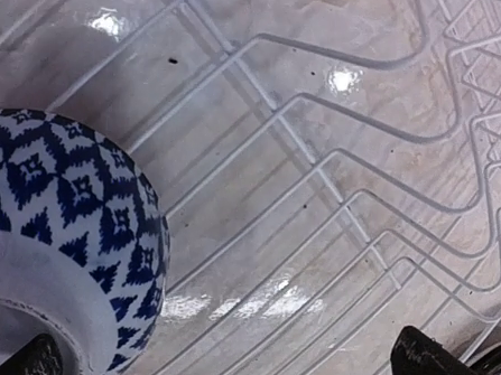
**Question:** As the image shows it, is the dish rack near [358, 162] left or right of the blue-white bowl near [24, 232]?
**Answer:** Right.

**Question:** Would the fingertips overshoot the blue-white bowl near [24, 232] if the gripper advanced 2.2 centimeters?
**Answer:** Yes.

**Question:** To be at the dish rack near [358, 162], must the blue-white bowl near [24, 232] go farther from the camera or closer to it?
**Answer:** Farther.

